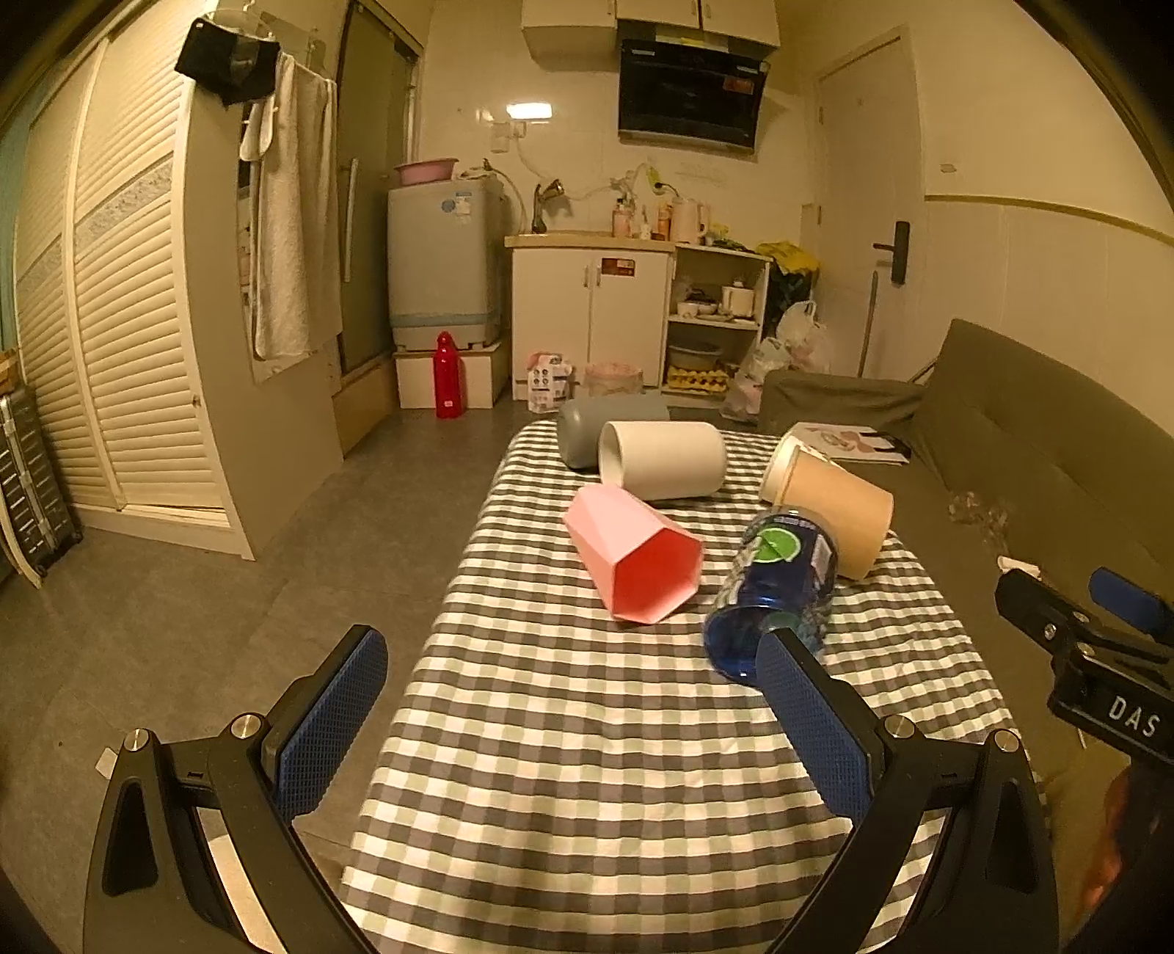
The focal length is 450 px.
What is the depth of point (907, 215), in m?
1.043
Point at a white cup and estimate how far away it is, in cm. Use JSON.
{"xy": [665, 461], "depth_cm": 35.8}
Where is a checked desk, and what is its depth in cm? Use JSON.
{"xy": [588, 771], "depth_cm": 18.1}
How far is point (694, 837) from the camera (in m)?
0.150
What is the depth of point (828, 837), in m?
0.138
